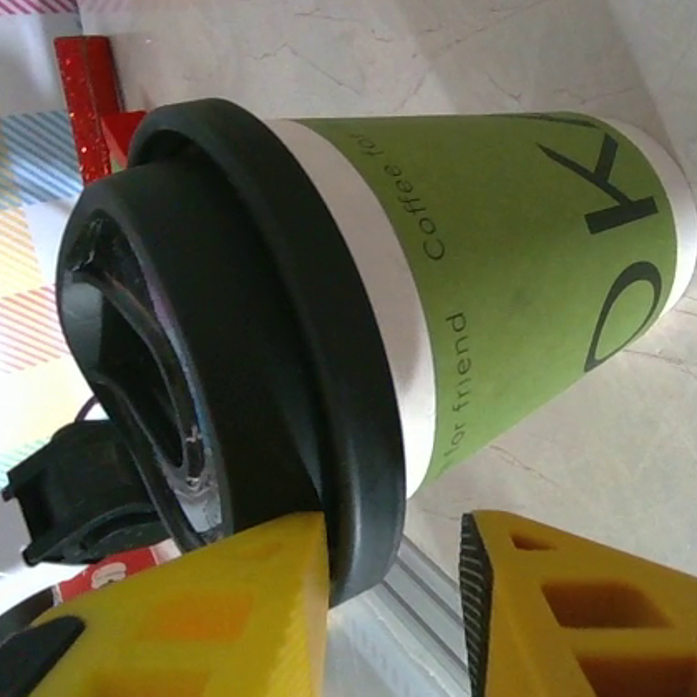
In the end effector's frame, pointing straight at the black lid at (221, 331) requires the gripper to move up.
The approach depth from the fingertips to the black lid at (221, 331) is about 9 mm.
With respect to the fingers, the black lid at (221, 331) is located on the left.
